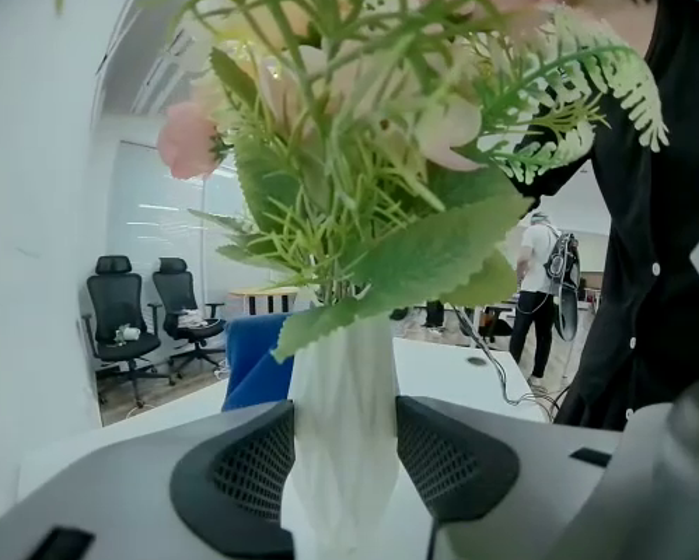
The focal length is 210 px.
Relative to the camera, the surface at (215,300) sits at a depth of 229 cm.
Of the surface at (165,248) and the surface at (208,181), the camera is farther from the surface at (208,181).
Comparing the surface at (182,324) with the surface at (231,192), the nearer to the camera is the surface at (182,324).
